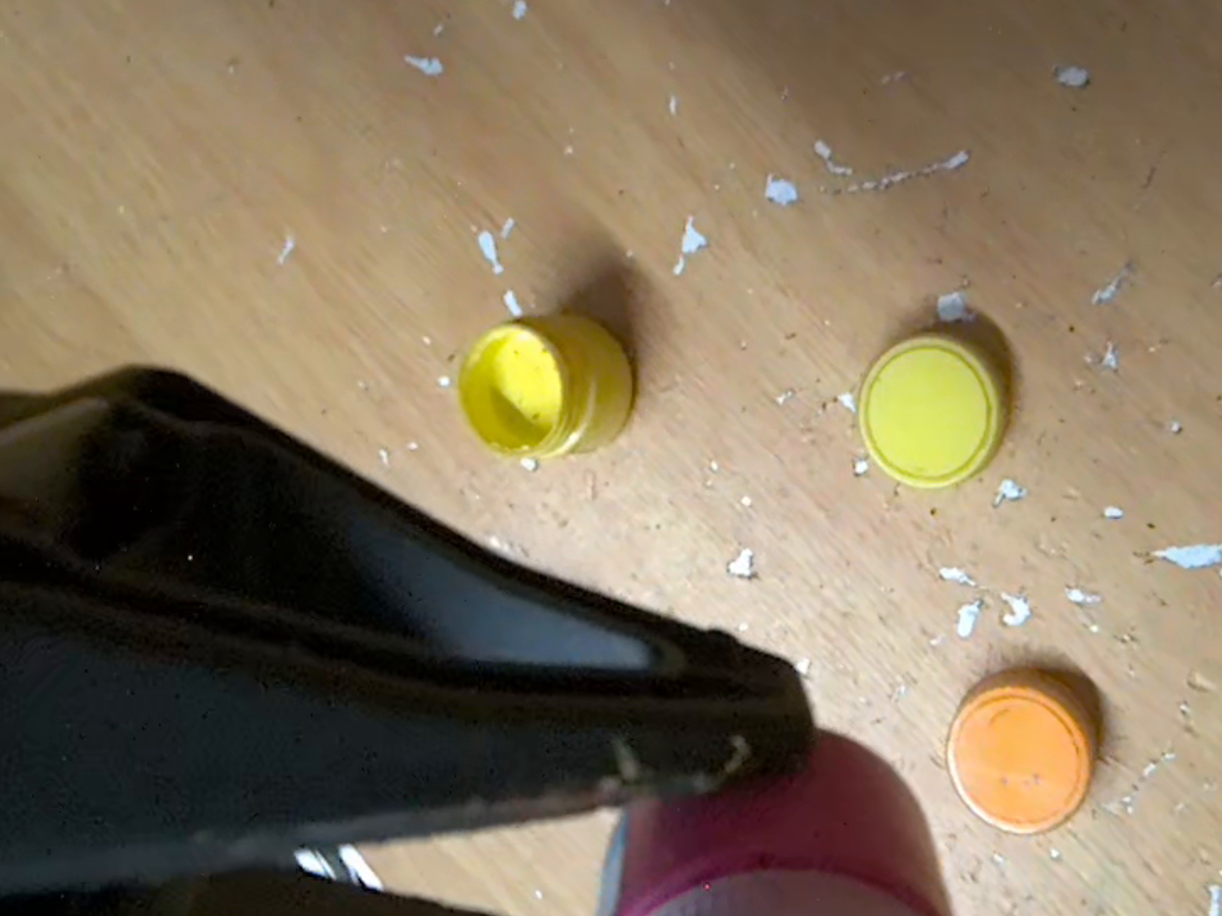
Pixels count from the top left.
[request] If the image centre were the origin and the x-axis pointed right, would the orange lid at <1026, 739>'s x value be positive or negative?
[reply] Positive
[request] After a quarter turn clockwise of the image, which of the orange lid at <1026, 739> or the yellow lid at <925, 401> lies closer to the right edge?
[reply] The yellow lid
